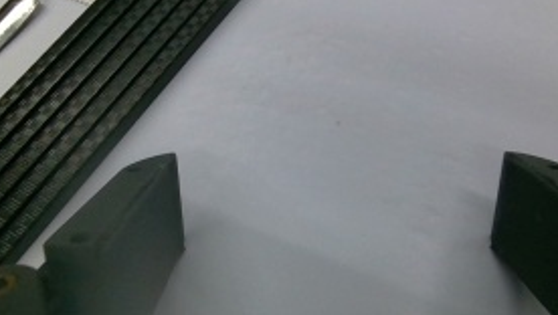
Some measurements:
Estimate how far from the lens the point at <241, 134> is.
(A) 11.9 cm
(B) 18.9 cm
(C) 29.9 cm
A
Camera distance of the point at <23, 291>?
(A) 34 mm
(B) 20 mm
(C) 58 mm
C
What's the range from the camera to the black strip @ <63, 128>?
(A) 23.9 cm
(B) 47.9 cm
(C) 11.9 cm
C
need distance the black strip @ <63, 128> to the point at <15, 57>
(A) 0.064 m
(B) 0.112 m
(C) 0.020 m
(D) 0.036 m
D
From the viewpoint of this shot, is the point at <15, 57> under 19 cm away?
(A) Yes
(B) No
A
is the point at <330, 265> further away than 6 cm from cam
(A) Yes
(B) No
A
